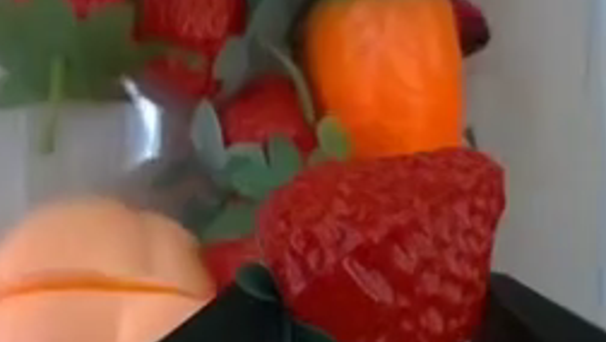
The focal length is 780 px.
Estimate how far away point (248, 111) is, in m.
0.19
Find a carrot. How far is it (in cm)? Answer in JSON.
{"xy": [388, 54], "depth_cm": 19.3}
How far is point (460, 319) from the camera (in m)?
0.10
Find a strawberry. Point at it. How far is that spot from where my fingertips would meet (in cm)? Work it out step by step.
Where the fingertips would meet: pixel (376, 309), depth ≈ 11.0 cm
Strawberry: pixel (388, 263), depth ≈ 9.5 cm
Ahead = object depth − fingertip depth = 9.5 − 11.0 = -1.5 cm
Right of the fingertips ≈ 0.0 cm
Down from the fingertips ≈ -0.8 cm
Straight-line distance = √(ahead² + right² + down²) = √((-1.5)² + 0.0² + (-0.8)²) = 1.7 cm
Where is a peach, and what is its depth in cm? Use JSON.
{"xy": [82, 307], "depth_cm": 16.0}
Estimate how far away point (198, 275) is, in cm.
17.3
